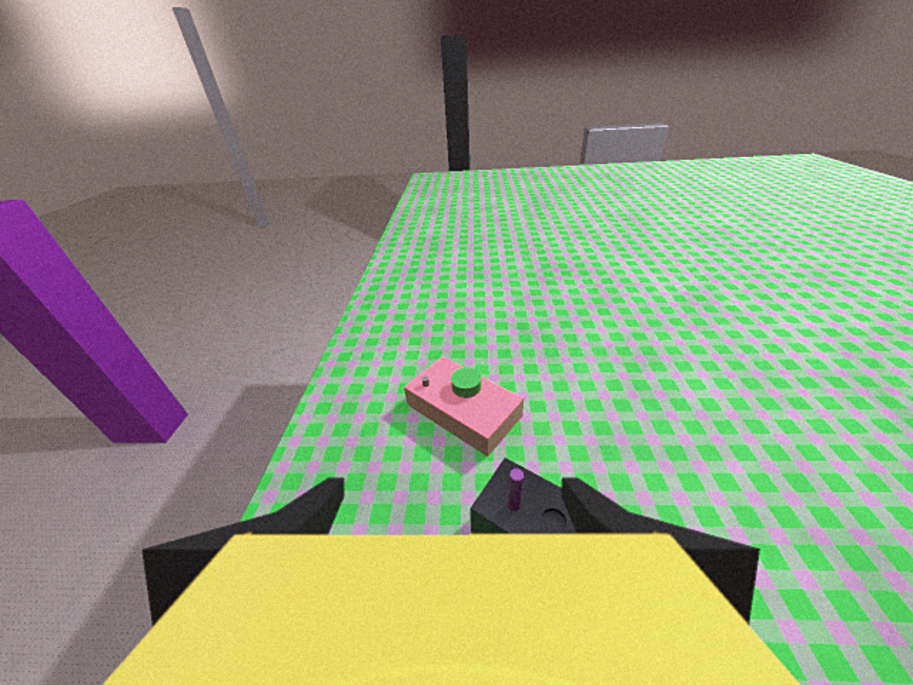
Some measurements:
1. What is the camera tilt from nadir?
52 degrees
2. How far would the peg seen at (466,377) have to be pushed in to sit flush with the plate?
11 millimeters
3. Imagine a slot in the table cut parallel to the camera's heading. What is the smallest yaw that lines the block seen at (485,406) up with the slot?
48 degrees
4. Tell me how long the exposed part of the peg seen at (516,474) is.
31 millimeters
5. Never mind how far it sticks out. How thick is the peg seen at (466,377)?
25 millimeters
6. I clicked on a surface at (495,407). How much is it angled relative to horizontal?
0 degrees
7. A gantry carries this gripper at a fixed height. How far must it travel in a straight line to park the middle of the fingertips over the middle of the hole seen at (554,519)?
56 millimeters
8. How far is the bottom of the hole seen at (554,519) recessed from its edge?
3 millimeters
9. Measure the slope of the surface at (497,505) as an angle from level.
0 degrees
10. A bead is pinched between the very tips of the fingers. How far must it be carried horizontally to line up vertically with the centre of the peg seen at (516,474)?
45 millimeters
